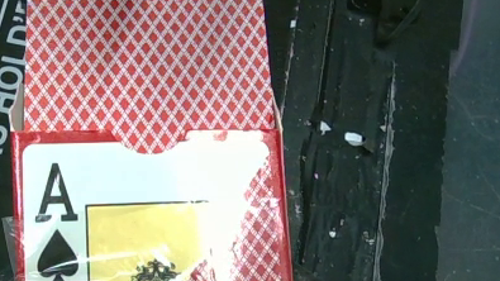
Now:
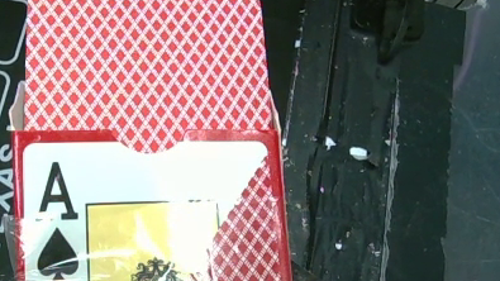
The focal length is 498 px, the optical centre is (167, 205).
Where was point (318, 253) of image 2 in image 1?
[311, 241]
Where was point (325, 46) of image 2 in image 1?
[321, 27]
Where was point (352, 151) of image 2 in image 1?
[347, 136]
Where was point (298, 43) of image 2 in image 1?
[293, 23]
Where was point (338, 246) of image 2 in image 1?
[332, 234]
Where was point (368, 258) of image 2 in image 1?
[362, 247]
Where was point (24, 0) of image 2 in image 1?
out of view
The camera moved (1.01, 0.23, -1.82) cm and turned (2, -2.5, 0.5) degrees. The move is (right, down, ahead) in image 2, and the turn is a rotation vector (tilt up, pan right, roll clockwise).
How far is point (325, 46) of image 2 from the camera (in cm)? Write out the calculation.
Match in image 1: (321, 27)
Lens distortion: small
Corrected for the turn = (321, 27) rotated by (-2, 2.5, -0.5) degrees = (342, 43)
Shift in x = 342 − 325 = 17 px
Pixels from centre = 342 − 167 = 175 px
Depth = (focal length × move right − pixels from centre × move ahead) / shift = (498 × 1.01 − 175 × (-1.82)) / 17 = (502.98 − (-318.5)) / 17 = 821.48 / 17 = 48.3 cm
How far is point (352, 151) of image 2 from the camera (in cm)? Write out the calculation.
Match in image 1: (347, 136)
Lens distortion: small
Corrected for the turn = (347, 136) rotated by (-2, 2.5, -0.5) degrees = (371, 151)
Shift in x = 371 − 352 = 19 px
Pixels from centre = 371 − 167 = 204 px
Depth = (focal length × move right − pixels from centre × move ahead) / shift = (498 × 1.01 − 204 × (-1.82)) / 19 = (502.98 − (-371.28)) / 19 = 874.26 / 19 = 46.0 cm
